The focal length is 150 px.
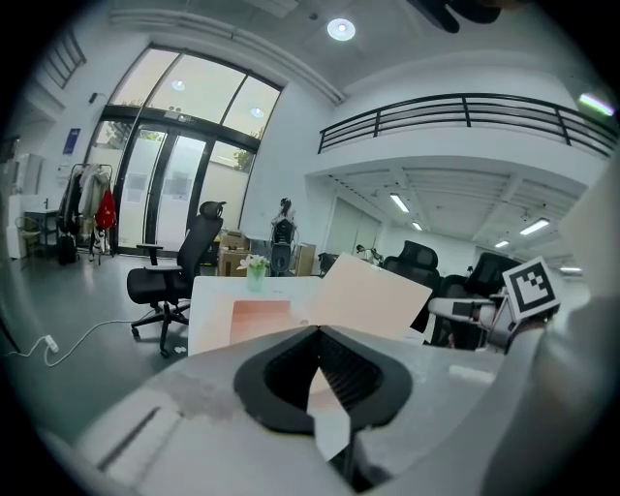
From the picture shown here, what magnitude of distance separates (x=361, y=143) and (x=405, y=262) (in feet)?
7.23

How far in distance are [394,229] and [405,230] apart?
1.355 ft

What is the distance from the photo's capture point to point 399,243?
5.00 metres

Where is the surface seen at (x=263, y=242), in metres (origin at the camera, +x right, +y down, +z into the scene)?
(-0.952, -0.175, 2.705)

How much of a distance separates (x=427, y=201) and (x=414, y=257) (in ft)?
10.79

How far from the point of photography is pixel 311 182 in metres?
3.33

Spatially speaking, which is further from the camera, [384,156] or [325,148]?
[325,148]

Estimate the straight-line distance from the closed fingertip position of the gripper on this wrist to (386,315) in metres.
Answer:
0.24

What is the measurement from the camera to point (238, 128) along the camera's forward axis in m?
2.22

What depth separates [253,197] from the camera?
268.6 cm

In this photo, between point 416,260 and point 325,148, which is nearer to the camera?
point 416,260

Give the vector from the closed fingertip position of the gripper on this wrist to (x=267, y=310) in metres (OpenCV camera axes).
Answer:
(-0.152, 0.132, 0.320)

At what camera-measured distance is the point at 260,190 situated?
2.72 meters

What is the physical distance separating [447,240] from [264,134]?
19.644ft

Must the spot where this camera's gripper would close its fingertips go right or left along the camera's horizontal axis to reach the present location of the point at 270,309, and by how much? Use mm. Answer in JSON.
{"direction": "left", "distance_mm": 144}

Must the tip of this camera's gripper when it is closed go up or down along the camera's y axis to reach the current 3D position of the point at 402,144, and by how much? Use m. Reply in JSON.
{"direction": "up", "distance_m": 1.526}

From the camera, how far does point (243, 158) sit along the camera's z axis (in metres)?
2.53

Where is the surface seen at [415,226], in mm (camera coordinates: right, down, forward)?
(3534, -896, 4457)

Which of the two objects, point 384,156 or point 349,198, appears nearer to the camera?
point 384,156

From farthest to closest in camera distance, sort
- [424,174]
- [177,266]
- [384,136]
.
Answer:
[424,174] > [384,136] > [177,266]

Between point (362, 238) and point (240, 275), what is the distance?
434.4cm

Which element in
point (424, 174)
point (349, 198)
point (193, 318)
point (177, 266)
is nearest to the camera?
point (193, 318)

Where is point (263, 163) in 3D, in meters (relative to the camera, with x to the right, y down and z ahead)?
(-1.023, -1.794, 2.595)

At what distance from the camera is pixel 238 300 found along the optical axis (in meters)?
0.38

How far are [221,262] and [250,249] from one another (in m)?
0.54

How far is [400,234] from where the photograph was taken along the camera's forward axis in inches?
197.38

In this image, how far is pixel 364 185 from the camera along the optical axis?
11.424 feet
